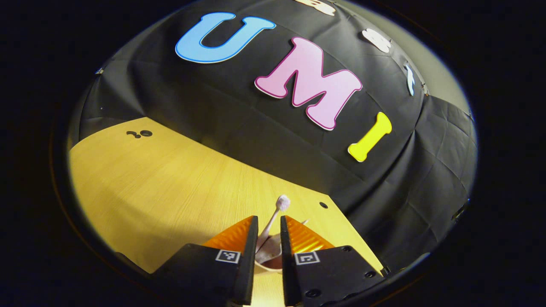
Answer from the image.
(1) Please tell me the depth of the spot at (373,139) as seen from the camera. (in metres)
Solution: The camera is 0.539 m from the spot at (373,139).
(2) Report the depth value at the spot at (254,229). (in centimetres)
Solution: 10.3 cm or so.
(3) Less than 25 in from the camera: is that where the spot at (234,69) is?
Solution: Yep.
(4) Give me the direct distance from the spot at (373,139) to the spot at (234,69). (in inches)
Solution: 27.4 in or so.
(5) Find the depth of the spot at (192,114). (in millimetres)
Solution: That's 426 mm.
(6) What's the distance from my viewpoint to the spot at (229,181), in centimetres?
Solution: 40.8 cm.
